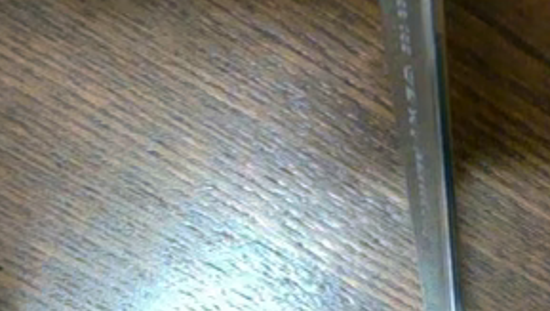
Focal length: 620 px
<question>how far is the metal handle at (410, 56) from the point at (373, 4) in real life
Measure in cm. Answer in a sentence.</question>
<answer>The metal handle at (410, 56) lies at a distance from the point at (373, 4) of about 0.8 cm.</answer>
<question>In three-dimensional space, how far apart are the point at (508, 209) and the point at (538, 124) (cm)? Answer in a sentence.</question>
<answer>From the point at (508, 209) to the point at (538, 124) it is 1.3 cm.</answer>
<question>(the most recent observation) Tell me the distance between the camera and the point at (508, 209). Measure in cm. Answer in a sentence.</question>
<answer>The photo places the point at (508, 209) at a depth of 8.7 cm.</answer>
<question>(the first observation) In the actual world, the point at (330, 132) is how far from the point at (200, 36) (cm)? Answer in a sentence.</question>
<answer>The distance separating the point at (330, 132) and the point at (200, 36) is roughly 2.1 cm.</answer>
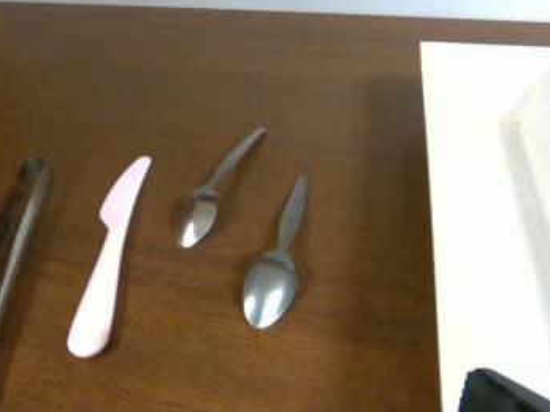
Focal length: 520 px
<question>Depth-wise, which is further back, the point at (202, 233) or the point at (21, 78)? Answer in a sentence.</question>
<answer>Checking the point at (202, 233) against the point at (21, 78), the farther from the camera turns out to be the point at (21, 78).</answer>
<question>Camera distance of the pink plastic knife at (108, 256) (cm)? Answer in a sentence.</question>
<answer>From the lens, the pink plastic knife at (108, 256) is about 30.2 cm away.</answer>
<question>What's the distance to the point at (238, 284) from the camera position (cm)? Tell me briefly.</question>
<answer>The point at (238, 284) is at a depth of 29.2 cm.</answer>
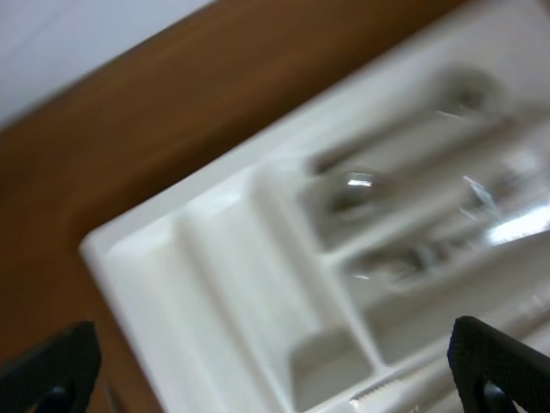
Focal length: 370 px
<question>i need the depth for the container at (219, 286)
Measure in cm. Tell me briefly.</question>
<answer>The camera depth at the container at (219, 286) is 36.1 cm.</answer>
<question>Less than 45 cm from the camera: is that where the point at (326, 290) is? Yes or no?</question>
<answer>yes</answer>
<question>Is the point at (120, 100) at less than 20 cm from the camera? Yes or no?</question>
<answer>no</answer>
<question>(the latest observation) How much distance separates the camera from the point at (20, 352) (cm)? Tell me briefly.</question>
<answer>The point at (20, 352) is at a depth of 38.8 cm.</answer>
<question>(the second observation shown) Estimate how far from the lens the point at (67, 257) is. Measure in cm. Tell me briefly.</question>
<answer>The camera depth at the point at (67, 257) is 30.6 cm.</answer>
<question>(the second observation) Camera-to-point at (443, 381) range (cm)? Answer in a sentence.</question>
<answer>The point at (443, 381) lies at roughly 19.3 cm from the camera.</answer>
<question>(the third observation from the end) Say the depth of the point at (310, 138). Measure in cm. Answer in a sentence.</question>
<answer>From the lens, the point at (310, 138) is about 8.3 cm away.</answer>
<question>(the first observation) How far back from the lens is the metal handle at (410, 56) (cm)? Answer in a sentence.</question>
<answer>Along the camera's viewing axis, the metal handle at (410, 56) is 7.8 cm out.</answer>
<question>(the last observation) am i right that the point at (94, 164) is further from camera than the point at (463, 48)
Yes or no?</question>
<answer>yes</answer>
